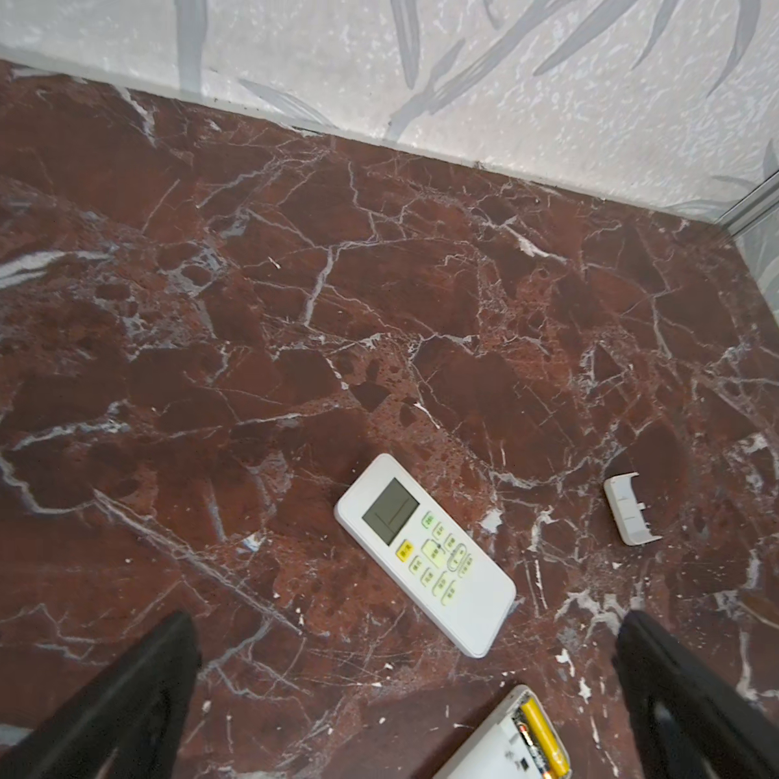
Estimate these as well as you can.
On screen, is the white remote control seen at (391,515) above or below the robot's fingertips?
Above.
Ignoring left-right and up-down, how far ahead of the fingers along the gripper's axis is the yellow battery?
3.8 in.
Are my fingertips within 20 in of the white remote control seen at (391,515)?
Yes.
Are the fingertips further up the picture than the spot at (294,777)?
Yes.
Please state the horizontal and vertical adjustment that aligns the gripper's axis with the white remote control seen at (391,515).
0.3 in left, then 4.5 in down.
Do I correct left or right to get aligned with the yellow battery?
Right.
